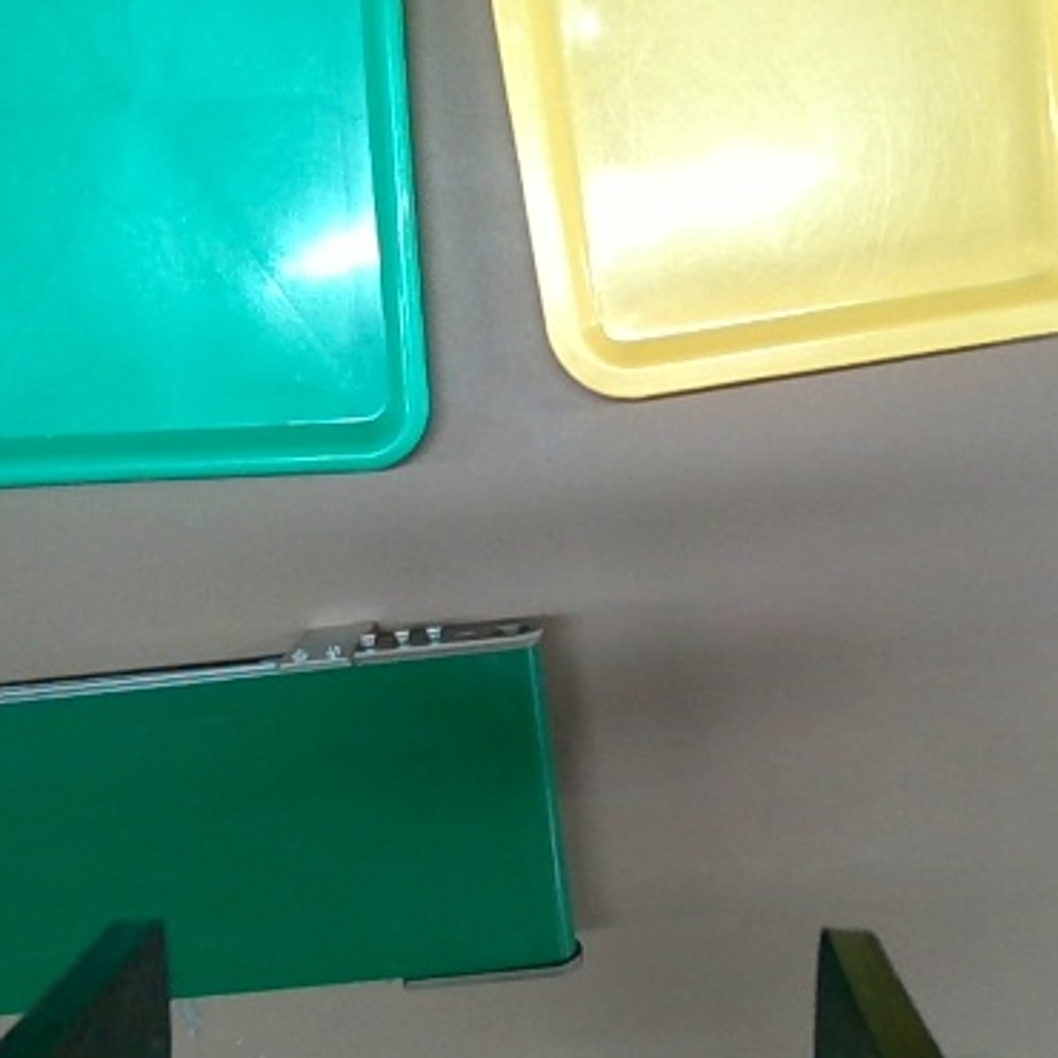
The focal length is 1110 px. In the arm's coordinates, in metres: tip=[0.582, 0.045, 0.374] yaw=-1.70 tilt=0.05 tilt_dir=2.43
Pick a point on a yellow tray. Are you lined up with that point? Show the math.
Yellow tray: at (827, 107)
Going straight down, the gripper lands at: (566, 556)
Error right in the picture ~ 0.122 m
Error up in the picture ~ 0.205 m
Picture right, in the arm's axes = (cos(yaw), sin(yaw)) = (cos(-1.70), sin(-1.70)) = (-0.129, -0.992)
Picture up, in the arm's axes = (-sin(yaw), cos(yaw)) = (0.992, -0.129)
Move = error right * picture right + error up * picture up = 0.122 * (-0.129, -0.992) + 0.205 * (0.992, -0.129) = (0.188, -0.147) m
New position = tip + move = (0.582, 0.045) + (0.188, -0.147) = (0.770, -0.102) m
Length of the move = sqrt(0.188**2 + (-0.147)**2) = 0.239 m
Lined up (within 0.02 m)? 0.239 >= 0.02, so no
